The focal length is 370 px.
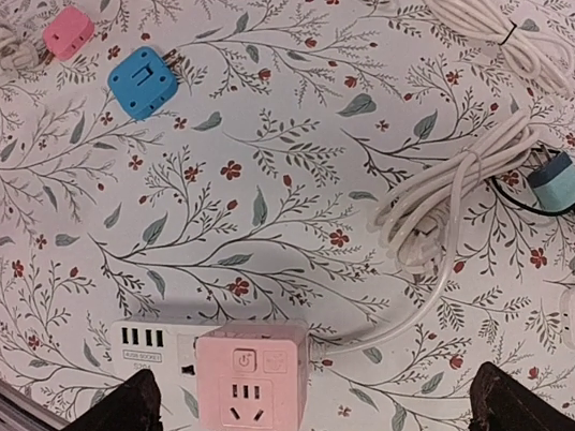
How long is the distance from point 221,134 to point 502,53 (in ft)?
0.936

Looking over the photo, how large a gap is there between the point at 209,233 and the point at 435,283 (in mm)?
187

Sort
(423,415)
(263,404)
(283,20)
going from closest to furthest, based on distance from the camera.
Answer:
(263,404) < (423,415) < (283,20)

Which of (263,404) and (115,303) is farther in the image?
(115,303)

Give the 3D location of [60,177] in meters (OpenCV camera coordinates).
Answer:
(-0.229, -0.036, 0.321)

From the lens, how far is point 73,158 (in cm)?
32.2

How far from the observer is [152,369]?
255mm

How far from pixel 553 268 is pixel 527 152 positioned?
0.107 meters

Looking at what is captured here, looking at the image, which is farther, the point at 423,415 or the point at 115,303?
the point at 115,303

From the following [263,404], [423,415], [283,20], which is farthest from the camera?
[283,20]

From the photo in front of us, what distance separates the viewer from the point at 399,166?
0.955 ft

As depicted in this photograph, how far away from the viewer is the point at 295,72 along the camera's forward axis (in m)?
0.311

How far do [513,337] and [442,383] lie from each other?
7.4 centimetres

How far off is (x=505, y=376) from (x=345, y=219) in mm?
216

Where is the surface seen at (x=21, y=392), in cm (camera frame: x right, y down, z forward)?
(-28.9, 19.2, 29.3)

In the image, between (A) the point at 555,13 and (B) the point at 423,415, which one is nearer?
(B) the point at 423,415

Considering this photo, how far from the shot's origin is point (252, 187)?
30.0 centimetres

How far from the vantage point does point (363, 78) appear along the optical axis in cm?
30.4

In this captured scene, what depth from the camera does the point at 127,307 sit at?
295mm

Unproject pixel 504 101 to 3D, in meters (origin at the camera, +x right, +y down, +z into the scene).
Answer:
(0.203, -0.107, 0.289)

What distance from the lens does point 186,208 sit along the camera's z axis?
30.2 cm

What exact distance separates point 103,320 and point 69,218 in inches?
4.05

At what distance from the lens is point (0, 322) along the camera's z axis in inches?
12.06
